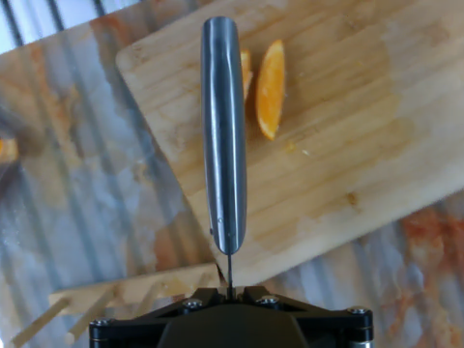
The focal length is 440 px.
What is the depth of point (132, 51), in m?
0.380
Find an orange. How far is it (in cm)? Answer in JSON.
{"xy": [271, 81], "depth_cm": 35.9}
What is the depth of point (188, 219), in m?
0.406
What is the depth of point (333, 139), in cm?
38.1
